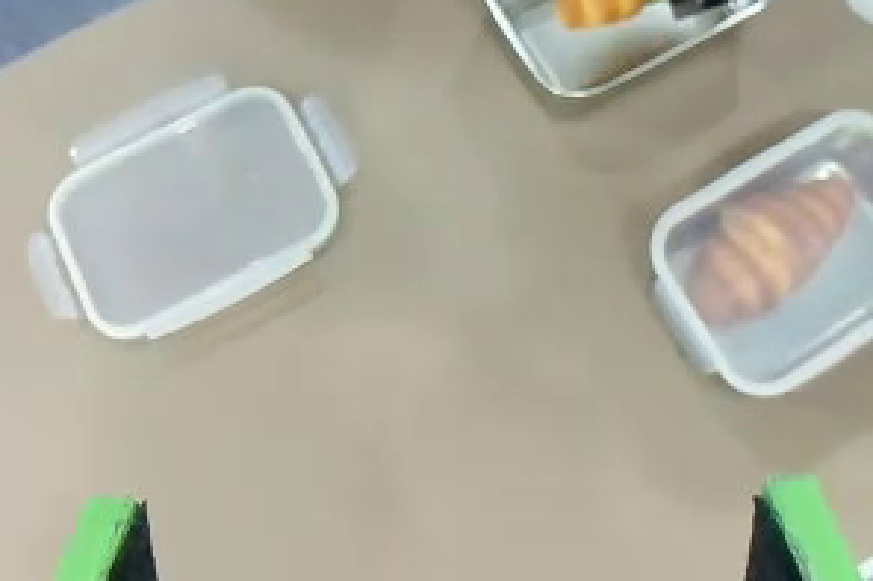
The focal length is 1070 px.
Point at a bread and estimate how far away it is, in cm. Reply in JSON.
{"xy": [771, 240], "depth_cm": 66.4}
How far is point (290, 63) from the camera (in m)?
0.752
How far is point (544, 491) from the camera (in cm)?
66.0
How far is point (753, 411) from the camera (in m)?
0.674
